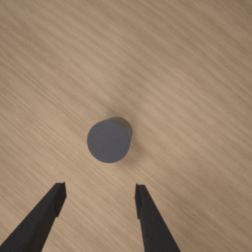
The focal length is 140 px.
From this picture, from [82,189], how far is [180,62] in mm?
242

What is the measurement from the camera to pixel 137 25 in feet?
0.626

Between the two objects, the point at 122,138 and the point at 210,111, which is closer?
the point at 122,138

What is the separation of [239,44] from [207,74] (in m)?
0.048

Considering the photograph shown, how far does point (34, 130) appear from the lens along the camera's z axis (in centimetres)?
22.2

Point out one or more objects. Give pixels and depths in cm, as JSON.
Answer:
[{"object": "cylinder", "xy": [110, 139], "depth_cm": 14.8}]

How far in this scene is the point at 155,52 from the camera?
19.3 centimetres

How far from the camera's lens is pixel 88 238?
0.782 ft

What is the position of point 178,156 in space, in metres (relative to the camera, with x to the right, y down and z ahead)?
(0.074, 0.045, 0.208)

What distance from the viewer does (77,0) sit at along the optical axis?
0.193 meters

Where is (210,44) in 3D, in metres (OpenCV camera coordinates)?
(0.106, -0.104, 0.187)

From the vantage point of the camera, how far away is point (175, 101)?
19.9 cm

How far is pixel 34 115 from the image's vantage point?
0.719ft

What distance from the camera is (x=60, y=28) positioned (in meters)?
0.199

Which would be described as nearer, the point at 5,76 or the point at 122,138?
the point at 122,138

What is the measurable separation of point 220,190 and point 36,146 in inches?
11.47

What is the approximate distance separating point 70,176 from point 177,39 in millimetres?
256
